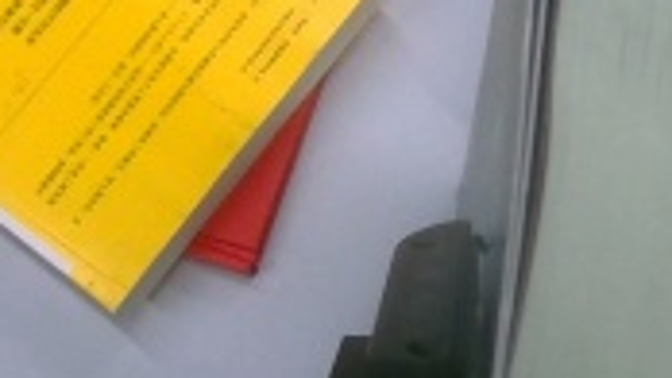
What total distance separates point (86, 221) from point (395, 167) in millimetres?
106

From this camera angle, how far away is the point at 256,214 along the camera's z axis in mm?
303

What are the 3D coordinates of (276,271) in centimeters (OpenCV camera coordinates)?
(-2.0, 3.0, 30.8)

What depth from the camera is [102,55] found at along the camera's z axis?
0.30 metres

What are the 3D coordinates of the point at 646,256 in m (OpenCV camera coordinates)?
(0.024, 0.005, 0.062)

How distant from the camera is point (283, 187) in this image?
30.7 centimetres

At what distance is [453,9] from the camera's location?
1.036 feet

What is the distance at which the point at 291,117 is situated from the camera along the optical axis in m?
0.31

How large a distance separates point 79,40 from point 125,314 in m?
0.10

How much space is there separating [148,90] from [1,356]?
0.11m

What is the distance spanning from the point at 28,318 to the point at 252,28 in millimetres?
132

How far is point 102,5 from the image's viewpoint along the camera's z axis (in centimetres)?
30.8

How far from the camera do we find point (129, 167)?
0.972 ft

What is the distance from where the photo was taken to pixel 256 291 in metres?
0.31

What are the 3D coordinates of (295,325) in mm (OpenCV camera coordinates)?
(-13, 49, 303)

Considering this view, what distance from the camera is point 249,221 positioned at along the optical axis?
0.994 ft
